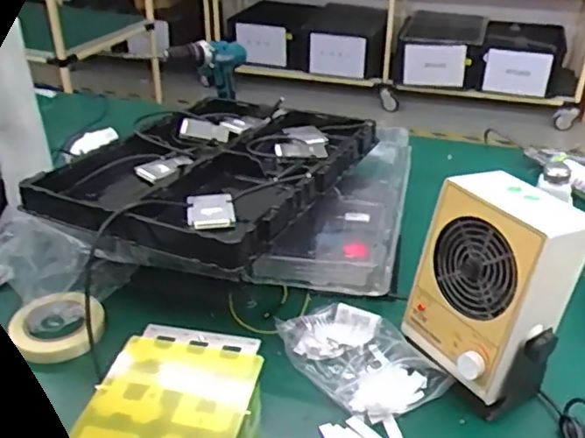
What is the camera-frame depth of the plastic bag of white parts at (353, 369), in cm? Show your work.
Opposite edges: (275, 319), (453, 382)
Physical span across the view ≈ 23.7 cm
Apparent span = √((453 - 275)² + (382 - 319)²) = 189 px
Focal length ≈ 610 px
Depth = focal length × physical span / apparent span = 610 × 23.7 / 189 = 76.5 cm
